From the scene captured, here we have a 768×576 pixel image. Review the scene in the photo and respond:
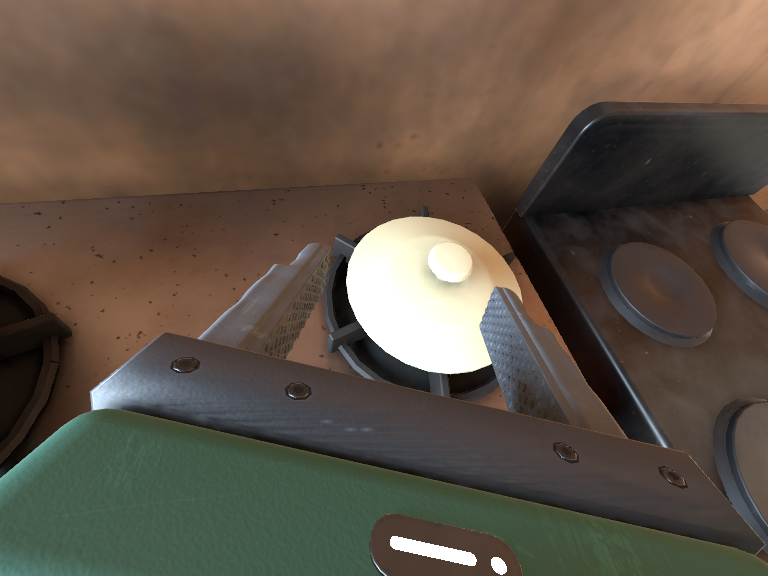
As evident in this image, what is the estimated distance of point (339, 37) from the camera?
389 millimetres

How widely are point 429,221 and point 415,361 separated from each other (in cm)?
15.7

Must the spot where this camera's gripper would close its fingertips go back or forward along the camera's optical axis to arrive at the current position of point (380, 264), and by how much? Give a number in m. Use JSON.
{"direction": "forward", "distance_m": 0.155}

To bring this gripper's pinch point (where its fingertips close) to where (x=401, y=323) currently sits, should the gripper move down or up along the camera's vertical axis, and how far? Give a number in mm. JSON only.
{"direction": "down", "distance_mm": 30}

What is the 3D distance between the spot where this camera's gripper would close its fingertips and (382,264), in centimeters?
15.7

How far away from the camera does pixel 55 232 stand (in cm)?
35.4

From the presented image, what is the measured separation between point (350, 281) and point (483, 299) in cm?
12.1

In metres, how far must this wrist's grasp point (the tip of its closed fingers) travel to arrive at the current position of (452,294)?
0.153

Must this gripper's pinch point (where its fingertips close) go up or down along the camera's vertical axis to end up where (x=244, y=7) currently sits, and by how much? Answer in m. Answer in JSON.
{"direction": "up", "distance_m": 0.259}

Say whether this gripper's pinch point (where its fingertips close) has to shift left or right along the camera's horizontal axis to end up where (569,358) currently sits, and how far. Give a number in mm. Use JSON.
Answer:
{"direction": "right", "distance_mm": 52}

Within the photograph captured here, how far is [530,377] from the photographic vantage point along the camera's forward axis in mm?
123

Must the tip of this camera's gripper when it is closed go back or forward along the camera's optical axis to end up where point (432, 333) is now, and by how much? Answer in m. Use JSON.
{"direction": "forward", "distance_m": 0.127}

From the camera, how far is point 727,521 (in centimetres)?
6.3

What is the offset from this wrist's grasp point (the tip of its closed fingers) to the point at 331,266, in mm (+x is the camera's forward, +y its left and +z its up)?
(193, 65, 22)

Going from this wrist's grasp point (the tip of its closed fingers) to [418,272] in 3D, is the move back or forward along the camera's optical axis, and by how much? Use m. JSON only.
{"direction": "forward", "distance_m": 0.151}

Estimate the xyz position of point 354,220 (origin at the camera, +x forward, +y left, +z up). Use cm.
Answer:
(43.4, 3.4, 7.9)

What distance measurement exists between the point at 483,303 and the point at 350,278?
0.399ft

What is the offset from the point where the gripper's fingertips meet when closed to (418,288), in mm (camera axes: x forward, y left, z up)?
(142, -19, -1)

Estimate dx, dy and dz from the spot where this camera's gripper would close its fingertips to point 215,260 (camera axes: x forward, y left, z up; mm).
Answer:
(186, 179, 27)

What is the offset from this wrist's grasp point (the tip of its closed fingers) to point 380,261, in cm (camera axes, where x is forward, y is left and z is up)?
(15.7, 1.5, 2.4)
